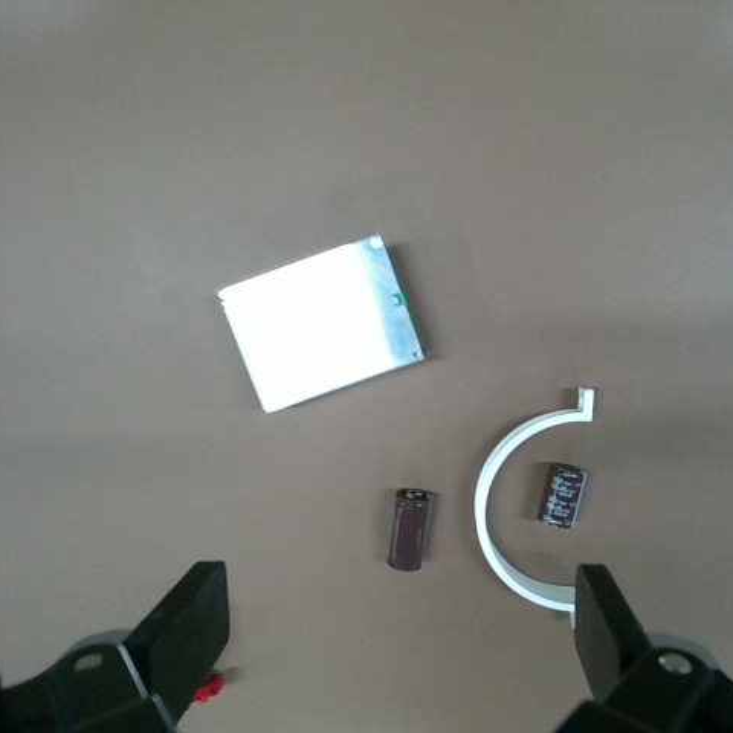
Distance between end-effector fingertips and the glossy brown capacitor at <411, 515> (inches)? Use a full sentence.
The distance from the fingertips to the glossy brown capacitor at <411, 515> is 12.5 in.
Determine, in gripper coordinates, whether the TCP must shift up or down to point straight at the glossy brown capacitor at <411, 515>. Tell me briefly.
Move down.
